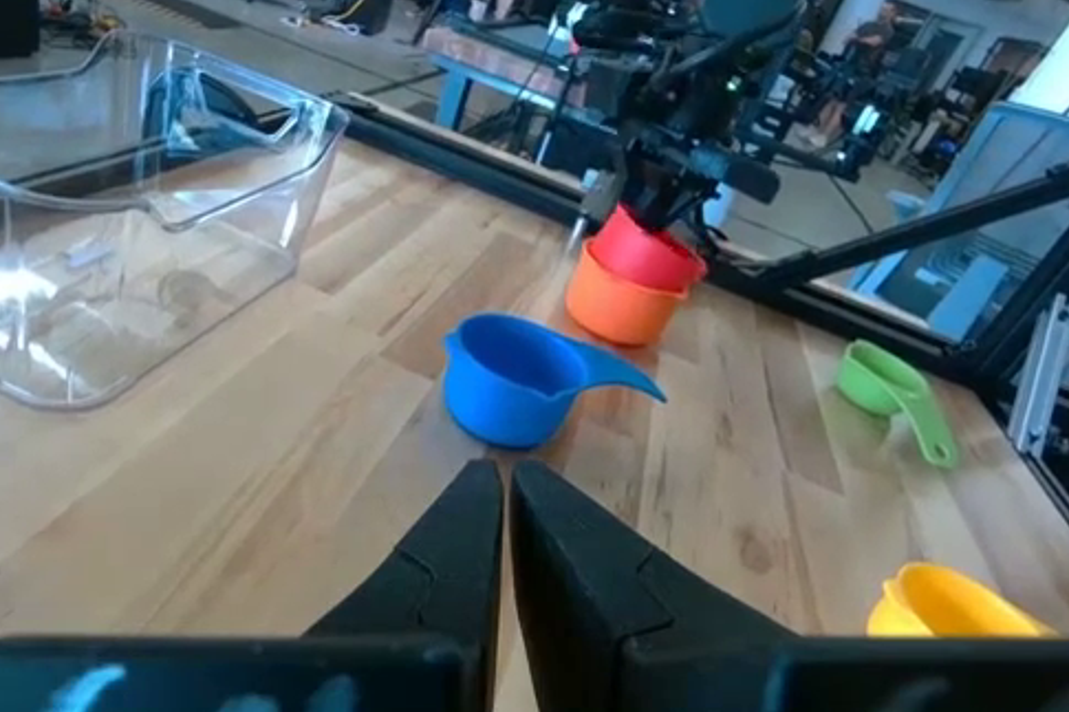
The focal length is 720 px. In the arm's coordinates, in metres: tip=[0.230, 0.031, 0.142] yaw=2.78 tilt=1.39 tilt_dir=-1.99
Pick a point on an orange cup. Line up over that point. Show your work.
Orange cup: pixel (620, 307)
Spot straight below the gripper: below the picture
Error right in the picture ≈ 0.152 m
Error up in the picture ≈ 0.380 m
Picture right, in the arm's axes = (cos(yaw), sin(yaw)) = (cos(2.78), sin(2.78)) = (-0.935, 0.354)
Picture up, in the arm's axes = (-sin(yaw), cos(yaw)) = (-0.354, -0.935)
Move = error right * picture right + error up * picture up = 0.152 * (-0.935, 0.354) + 0.380 * (-0.354, -0.935) = (-0.277, -0.301) m
Target = tip + move = (0.230, 0.031) + (-0.277, -0.301) = (-0.047, -0.270) m
Distance to move = sqrt((-0.277)^2 + (-0.301)^2) = 0.409 m
Already lined up (within 0.02 m)? 0.409 >= 0.02, so no
